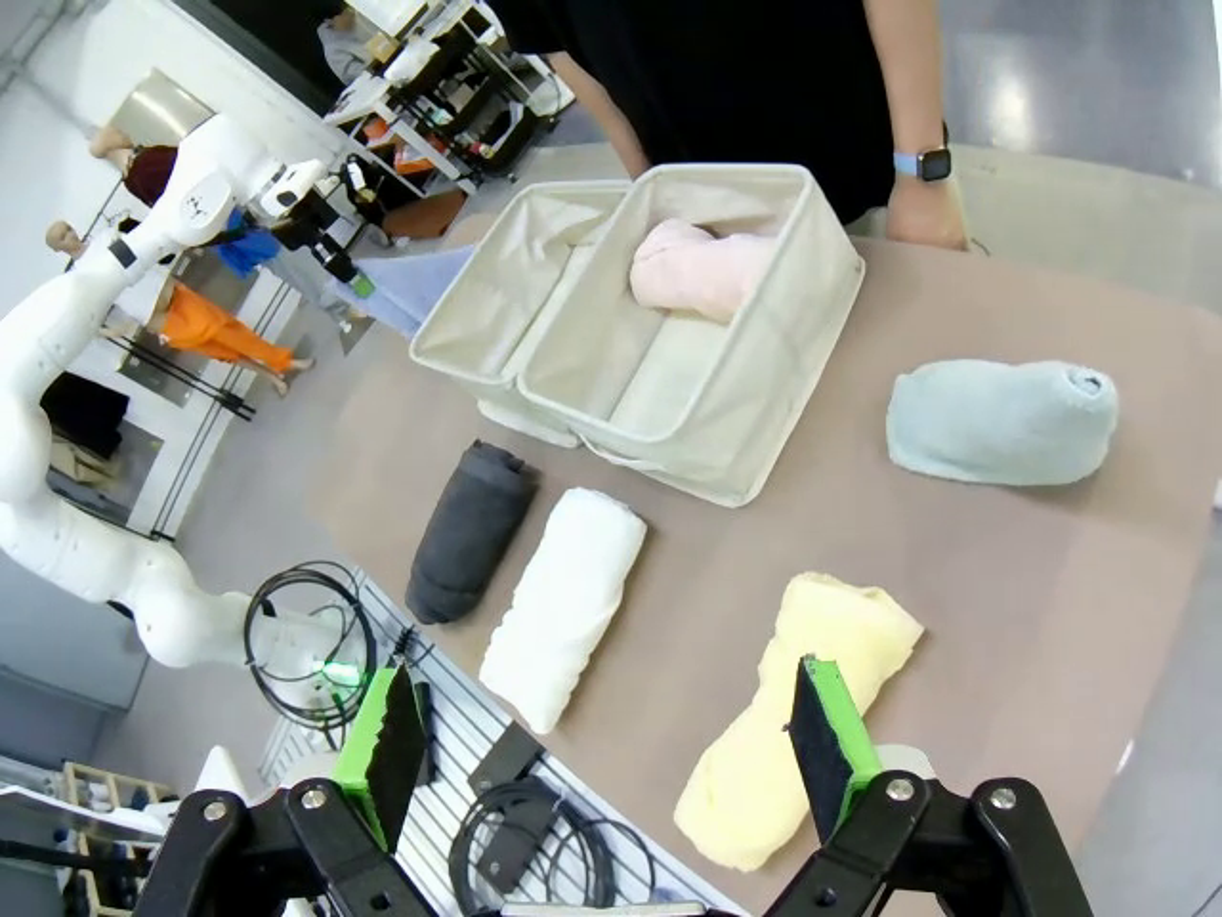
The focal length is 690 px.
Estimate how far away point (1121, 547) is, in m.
0.408
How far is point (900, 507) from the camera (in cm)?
52.7
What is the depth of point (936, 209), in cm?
61.2
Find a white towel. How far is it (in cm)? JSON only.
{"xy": [569, 587], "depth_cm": 61.0}
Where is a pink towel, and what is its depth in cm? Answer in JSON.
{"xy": [684, 268], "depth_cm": 62.8}
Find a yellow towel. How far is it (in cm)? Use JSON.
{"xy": [739, 807], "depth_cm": 44.2}
